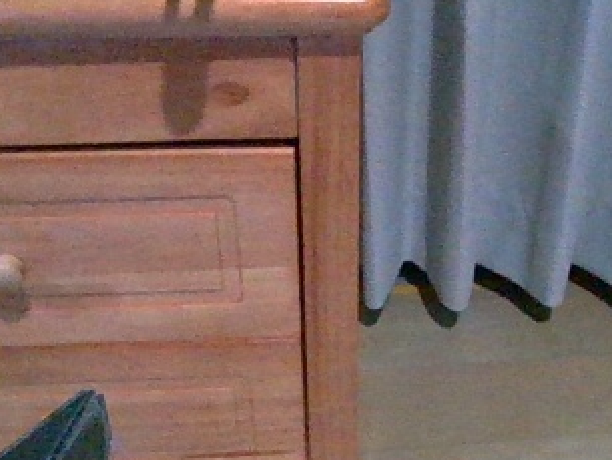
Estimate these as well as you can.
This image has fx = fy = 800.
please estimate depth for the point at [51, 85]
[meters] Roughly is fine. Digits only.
0.47
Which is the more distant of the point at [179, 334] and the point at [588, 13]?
point at [588, 13]
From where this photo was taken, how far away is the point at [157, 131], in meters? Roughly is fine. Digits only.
0.48
